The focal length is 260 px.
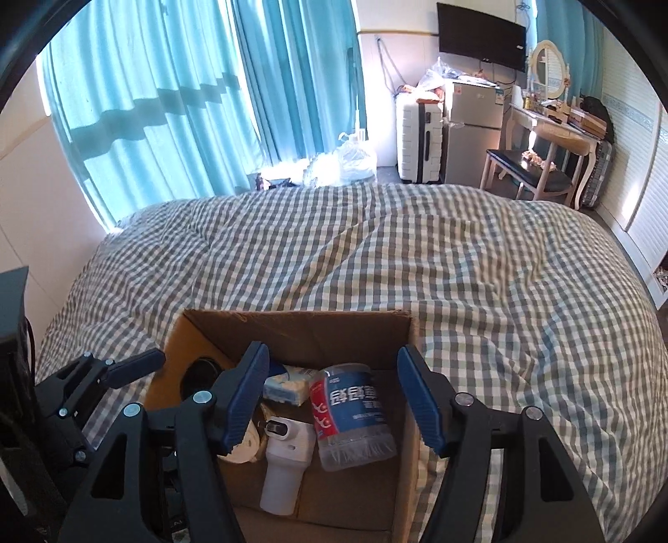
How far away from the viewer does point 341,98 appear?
167.8 centimetres

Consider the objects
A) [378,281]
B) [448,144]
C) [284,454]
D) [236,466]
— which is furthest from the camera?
[448,144]

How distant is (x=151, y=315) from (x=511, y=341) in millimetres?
498

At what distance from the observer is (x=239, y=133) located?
161.0 cm

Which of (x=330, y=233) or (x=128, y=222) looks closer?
(x=330, y=233)

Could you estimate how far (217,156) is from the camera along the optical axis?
135.5 centimetres

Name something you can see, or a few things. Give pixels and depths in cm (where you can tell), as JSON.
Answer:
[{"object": "cardboard box", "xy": [292, 330], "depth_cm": 21.2}, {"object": "water bottle", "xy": [352, 415]}, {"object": "bed", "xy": [480, 271], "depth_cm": 30.8}]

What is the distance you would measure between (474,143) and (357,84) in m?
0.974

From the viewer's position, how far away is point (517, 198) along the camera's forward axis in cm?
148.3

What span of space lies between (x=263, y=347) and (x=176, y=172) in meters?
1.365

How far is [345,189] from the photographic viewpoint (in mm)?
486

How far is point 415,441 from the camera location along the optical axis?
0.123 meters

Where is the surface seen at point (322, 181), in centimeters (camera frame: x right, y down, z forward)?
(-6.9, -64.1, 158.6)

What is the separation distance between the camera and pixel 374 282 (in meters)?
0.330

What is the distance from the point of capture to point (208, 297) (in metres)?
0.363

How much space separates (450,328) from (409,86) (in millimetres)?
1829

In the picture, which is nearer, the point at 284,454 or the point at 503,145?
the point at 284,454

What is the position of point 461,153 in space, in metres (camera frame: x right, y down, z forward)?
(0.869, -0.863, 1.429)
